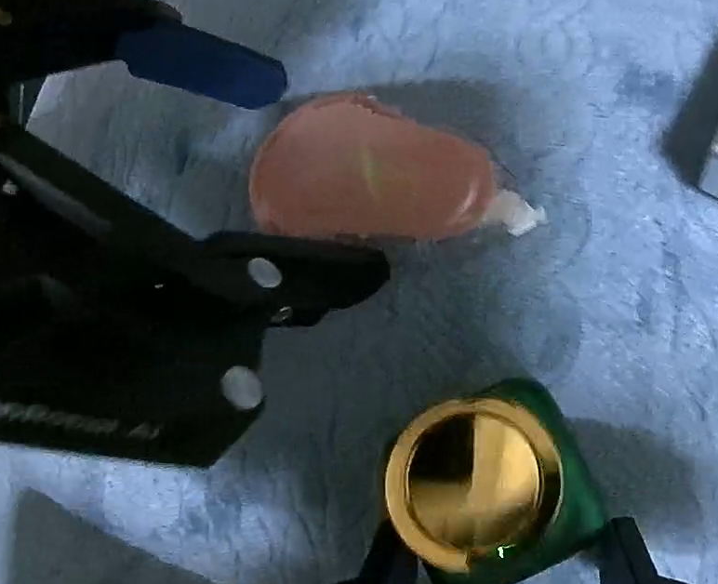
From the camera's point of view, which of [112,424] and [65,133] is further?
[65,133]

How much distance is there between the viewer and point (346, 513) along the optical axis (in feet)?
0.452

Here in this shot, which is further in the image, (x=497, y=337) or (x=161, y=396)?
(x=497, y=337)

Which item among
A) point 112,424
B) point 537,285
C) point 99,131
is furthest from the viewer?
point 99,131

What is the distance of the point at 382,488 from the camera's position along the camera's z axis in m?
0.136

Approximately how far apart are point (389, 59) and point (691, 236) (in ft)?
0.348

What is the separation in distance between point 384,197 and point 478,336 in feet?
0.134

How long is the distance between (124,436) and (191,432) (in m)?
0.011

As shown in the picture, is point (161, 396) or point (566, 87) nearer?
point (161, 396)

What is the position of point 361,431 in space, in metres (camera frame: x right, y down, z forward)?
(0.000, 0.035, 0.142)

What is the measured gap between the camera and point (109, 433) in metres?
0.077

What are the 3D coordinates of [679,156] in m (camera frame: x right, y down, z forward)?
(0.078, -0.037, 0.127)

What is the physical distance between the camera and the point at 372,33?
7.05 inches

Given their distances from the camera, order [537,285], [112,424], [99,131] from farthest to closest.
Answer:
[99,131] > [537,285] > [112,424]

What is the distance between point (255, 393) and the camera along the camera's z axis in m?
0.088

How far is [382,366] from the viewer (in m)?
0.144

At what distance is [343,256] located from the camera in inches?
5.03

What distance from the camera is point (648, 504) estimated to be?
10.9cm

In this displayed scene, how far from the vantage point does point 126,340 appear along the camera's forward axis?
0.080 metres

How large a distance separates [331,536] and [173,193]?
0.126m

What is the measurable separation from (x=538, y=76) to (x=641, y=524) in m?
0.122

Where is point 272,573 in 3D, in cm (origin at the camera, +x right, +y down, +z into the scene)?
(-2.7, 7.4, 14.2)

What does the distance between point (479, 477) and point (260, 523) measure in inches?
3.38
